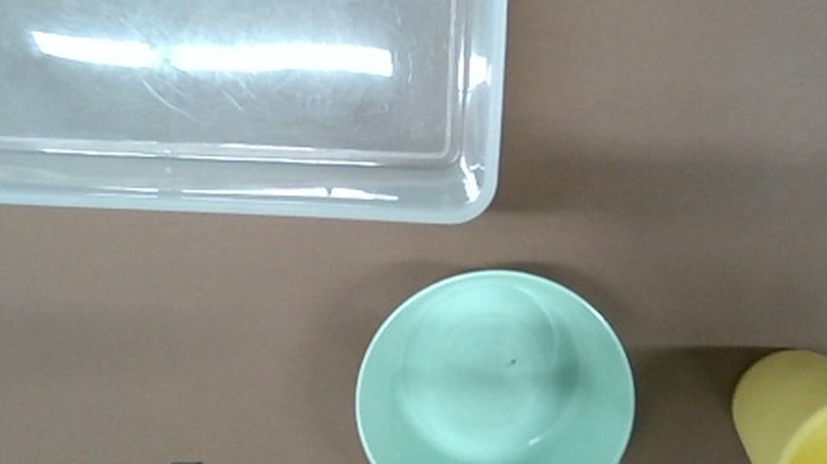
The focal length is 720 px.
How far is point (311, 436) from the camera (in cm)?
35.8
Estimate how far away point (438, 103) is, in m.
0.333
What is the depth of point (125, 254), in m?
0.343
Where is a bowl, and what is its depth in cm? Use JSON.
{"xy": [498, 401], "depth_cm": 35.4}
